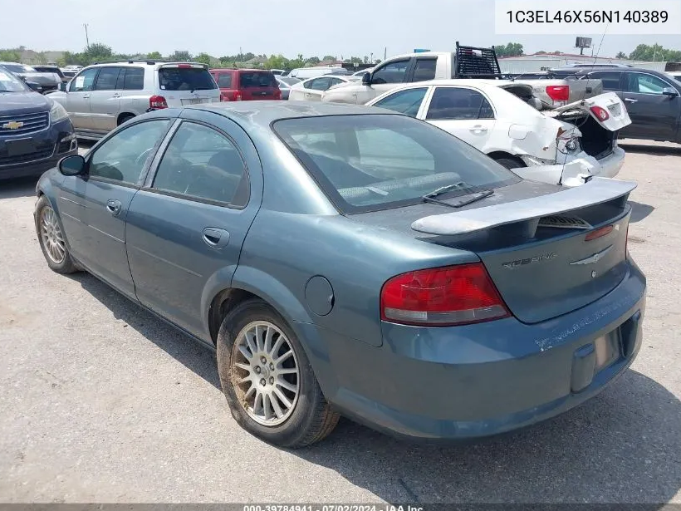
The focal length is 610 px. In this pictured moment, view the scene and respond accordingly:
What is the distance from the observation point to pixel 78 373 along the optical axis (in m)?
3.57

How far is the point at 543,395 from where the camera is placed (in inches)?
92.3

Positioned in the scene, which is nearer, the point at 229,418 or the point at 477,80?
the point at 229,418

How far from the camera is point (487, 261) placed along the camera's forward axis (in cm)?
226

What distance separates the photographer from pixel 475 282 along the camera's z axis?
7.36 ft

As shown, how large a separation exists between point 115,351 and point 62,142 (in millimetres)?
6042

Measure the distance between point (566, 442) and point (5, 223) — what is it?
638 cm

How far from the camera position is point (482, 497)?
2.56m

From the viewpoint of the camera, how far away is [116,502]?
2539 millimetres

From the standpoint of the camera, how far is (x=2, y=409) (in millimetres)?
3194

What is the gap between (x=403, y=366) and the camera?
7.39ft

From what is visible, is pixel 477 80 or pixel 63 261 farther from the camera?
pixel 477 80

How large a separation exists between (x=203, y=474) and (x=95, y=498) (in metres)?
0.45

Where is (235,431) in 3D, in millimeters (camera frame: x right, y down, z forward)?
(-525, 880, 3031)

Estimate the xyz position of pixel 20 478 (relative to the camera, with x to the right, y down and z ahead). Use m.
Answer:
(-1.41, 0.98, 2.67)

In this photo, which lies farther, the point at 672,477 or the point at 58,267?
the point at 58,267

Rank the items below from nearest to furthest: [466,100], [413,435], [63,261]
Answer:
1. [413,435]
2. [63,261]
3. [466,100]

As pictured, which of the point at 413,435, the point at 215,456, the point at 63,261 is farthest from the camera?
the point at 63,261

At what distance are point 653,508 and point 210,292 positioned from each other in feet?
7.12

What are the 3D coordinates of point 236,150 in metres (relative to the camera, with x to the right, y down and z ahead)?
(-0.54, -0.54, 3.12)

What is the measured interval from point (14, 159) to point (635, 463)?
8288 mm

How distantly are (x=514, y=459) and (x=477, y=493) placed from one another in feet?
1.06

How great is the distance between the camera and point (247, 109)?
3.41 m
